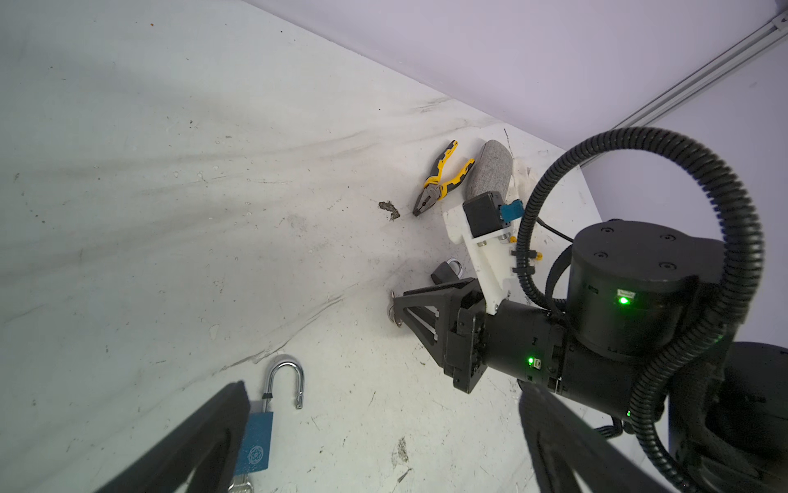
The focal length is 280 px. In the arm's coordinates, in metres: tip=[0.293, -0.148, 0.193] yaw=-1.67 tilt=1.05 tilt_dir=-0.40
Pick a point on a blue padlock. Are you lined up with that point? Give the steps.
Blue padlock: pixel (255, 444)
Going straight down, the gripper lands at: (287, 408)
Gap right in the image ~ -0.022 m
Gap up in the image ~ -0.021 m
Image right, in the arm's axes = (cos(yaw), sin(yaw)) = (cos(-1.67), sin(-1.67)) = (-0.099, -0.995)
Image up, in the arm's axes = (-sin(yaw), cos(yaw)) = (0.995, -0.099)
Move = gap right * image right + gap up * image up = -0.022 * (-0.099, -0.995) + (-0.021) * (0.995, -0.099) = (-0.019, 0.024) m
New position = tip + move = (0.293, -0.148) + (-0.019, 0.024) = (0.274, -0.124) m
Length of the move = sqrt((-0.019)**2 + 0.024**2) = 0.031 m
Lined up (within 0.02 m)? 0.031 >= 0.02, so no
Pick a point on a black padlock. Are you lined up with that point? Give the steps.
Black padlock: pixel (443, 271)
Going straight down, the gripper lands at: (287, 408)
Gap right in the image ~ 0.166 m
Gap up in the image ~ 0.140 m
Image right, in the arm's axes = (cos(yaw), sin(yaw)) = (cos(-1.67), sin(-1.67)) = (-0.099, -0.995)
Image up, in the arm's axes = (-sin(yaw), cos(yaw)) = (0.995, -0.099)
Move = gap right * image right + gap up * image up = 0.166 * (-0.099, -0.995) + 0.140 * (0.995, -0.099) = (0.123, -0.179) m
New position = tip + move = (0.293, -0.148) + (0.123, -0.179) = (0.416, -0.327) m
Length of the move = sqrt(0.123**2 + (-0.179)**2) = 0.217 m
Lined up (within 0.02 m)? 0.217 >= 0.02, so no
